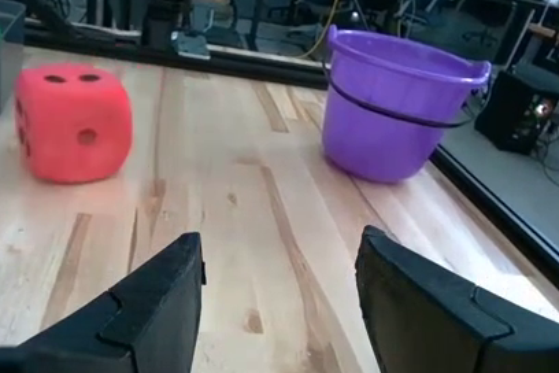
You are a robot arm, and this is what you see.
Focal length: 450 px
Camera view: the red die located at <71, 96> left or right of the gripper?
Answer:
Left
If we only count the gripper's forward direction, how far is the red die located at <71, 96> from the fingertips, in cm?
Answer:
24.9 cm
